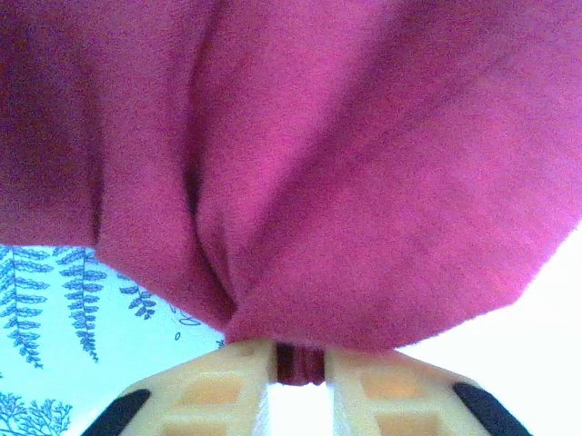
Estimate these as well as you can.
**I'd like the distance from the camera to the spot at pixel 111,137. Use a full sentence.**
From the lens, the spot at pixel 111,137 is about 10.6 cm away.

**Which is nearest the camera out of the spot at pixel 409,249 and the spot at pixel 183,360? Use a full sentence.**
Of the spot at pixel 409,249 and the spot at pixel 183,360, the camera is closer to the spot at pixel 409,249.

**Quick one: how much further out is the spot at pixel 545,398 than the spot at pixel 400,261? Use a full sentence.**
Compared with the spot at pixel 400,261, the spot at pixel 545,398 is farther from the lens by 4.7 cm.

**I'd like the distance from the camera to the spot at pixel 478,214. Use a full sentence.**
Along the camera's viewing axis, the spot at pixel 478,214 is 9.9 cm out.

